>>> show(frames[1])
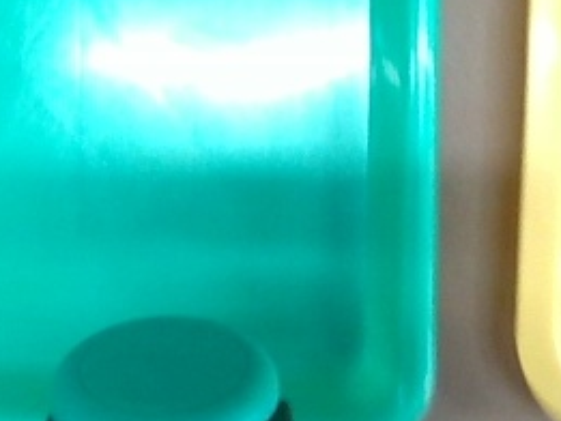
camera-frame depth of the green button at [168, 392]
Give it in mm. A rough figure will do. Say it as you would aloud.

one hundred thirty-seven millimetres

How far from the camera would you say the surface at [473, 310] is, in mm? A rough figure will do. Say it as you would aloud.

three hundred ten millimetres

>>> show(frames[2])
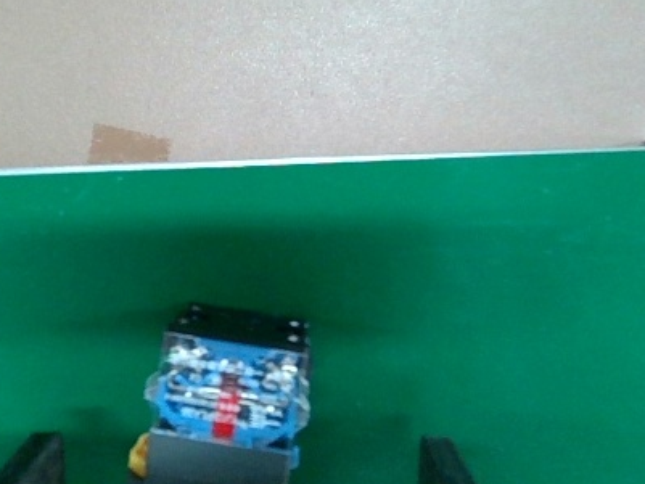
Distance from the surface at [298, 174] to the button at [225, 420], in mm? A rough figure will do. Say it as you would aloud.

sixty-two millimetres

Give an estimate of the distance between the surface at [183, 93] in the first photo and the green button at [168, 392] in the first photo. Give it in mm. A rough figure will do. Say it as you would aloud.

one hundred eighty millimetres

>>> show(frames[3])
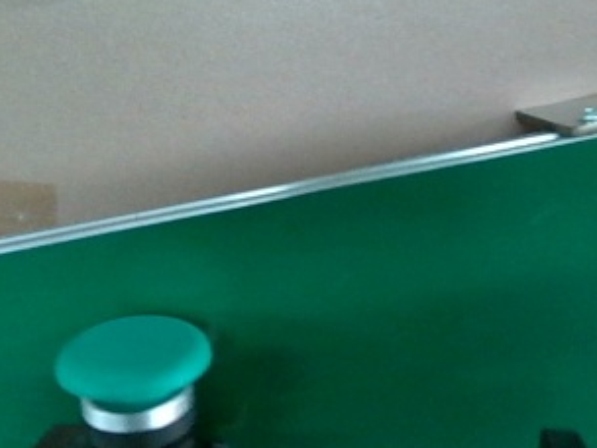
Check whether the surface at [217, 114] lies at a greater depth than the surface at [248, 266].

yep

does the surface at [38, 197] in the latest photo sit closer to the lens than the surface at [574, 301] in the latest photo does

nope

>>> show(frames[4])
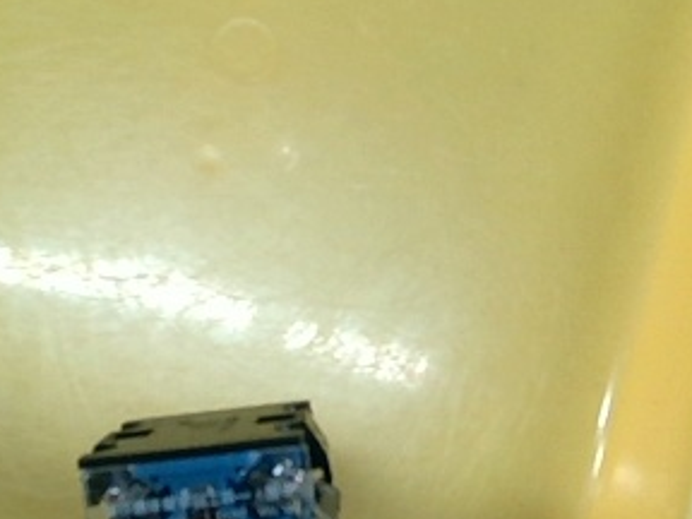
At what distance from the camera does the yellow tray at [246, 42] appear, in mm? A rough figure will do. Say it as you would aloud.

two hundred twenty-six millimetres

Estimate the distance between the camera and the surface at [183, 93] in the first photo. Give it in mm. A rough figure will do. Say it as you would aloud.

three hundred one millimetres

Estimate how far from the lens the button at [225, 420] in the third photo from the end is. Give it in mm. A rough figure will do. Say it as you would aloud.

one hundred thirty-four millimetres

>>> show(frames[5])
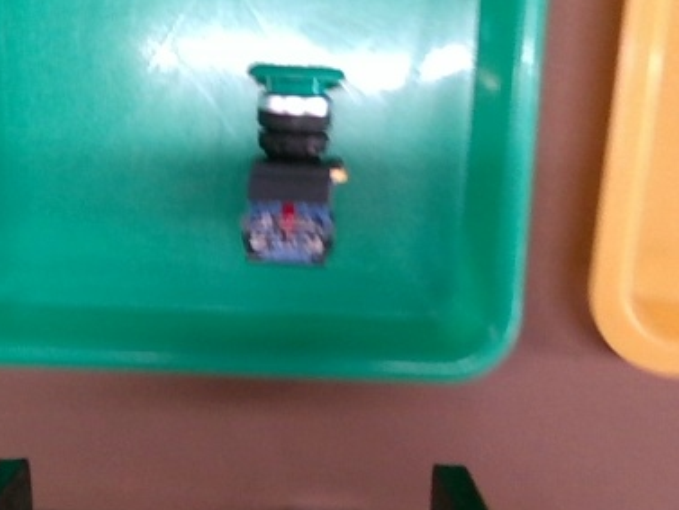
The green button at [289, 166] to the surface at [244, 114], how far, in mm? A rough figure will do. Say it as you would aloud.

forty millimetres

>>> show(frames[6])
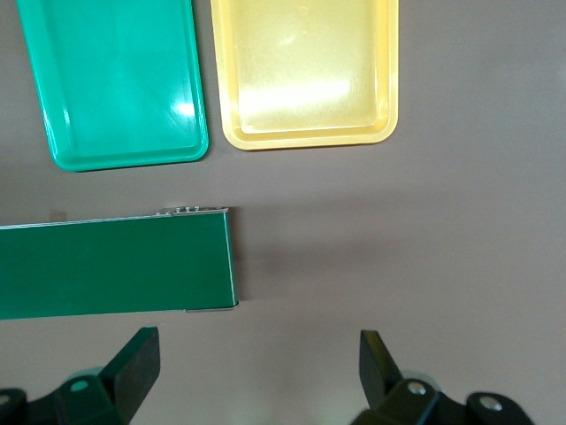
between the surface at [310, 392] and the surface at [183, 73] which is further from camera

the surface at [310, 392]

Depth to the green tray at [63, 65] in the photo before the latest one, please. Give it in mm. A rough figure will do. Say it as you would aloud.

two hundred eighty-four millimetres

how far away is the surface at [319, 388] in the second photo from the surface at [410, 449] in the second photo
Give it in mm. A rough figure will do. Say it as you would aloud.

twenty-nine millimetres

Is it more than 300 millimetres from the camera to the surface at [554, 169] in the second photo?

nope

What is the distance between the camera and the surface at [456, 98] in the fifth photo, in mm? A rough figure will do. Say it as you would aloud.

two hundred ninety-five millimetres

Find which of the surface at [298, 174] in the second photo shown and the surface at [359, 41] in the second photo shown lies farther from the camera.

the surface at [359, 41] in the second photo shown

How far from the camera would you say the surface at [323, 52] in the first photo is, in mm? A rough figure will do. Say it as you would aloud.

two hundred ninety-nine millimetres

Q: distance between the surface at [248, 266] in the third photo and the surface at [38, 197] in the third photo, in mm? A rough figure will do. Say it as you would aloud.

one hundred fourteen millimetres

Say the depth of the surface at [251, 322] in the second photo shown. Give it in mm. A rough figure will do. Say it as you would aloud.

one hundred fifty-seven millimetres

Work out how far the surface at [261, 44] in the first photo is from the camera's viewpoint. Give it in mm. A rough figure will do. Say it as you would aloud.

two hundred ninety-nine millimetres

